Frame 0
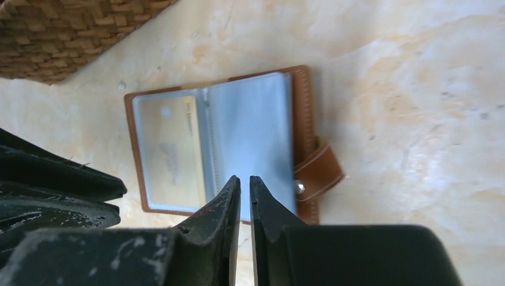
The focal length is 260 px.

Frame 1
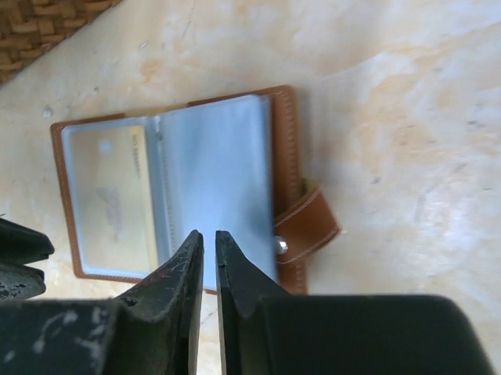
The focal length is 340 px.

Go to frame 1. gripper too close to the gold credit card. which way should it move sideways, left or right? right
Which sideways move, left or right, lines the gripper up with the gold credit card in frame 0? left
